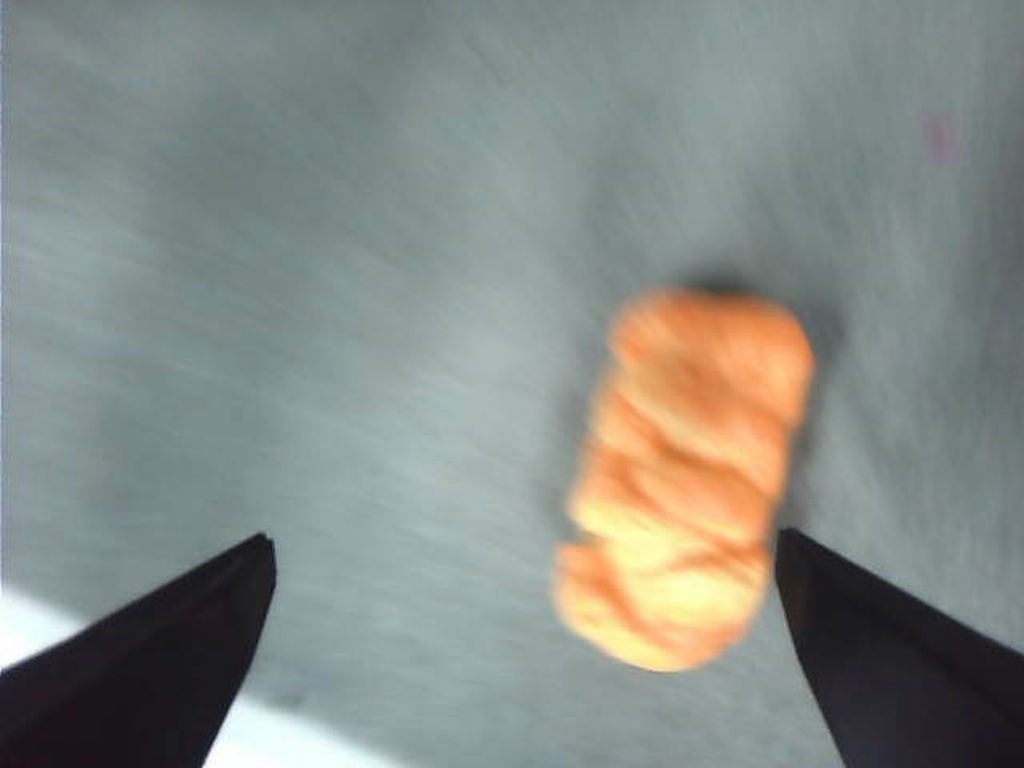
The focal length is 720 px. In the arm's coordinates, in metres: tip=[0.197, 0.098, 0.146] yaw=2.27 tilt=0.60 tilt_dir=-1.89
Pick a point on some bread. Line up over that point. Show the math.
Bread: at (688, 471)
Where the gripper would land: (634, 522)
Offset right in the picture: about 0.016 m
Offset up in the picture: about 0.016 m
Picture right, in the arm's axes = (cos(yaw), sin(yaw)) = (cos(2.27), sin(2.27)) = (-0.644, 0.765)
Picture up, in the arm's axes = (-sin(yaw), cos(yaw)) = (-0.765, -0.644)
Move = offset right * picture right + offset up * picture up = 0.016 * (-0.644, 0.765) + 0.016 * (-0.765, -0.644) = (-0.023, 0.002) m
Goal = tip + move = (0.197, 0.098) + (-0.023, 0.002) = (0.174, 0.100) m
Length of the move = sqrt((-0.023)^2 + 0.002^2) = 0.023 m
Lined up before moving (within 0.02 m)? 0.023 >= 0.02, so no
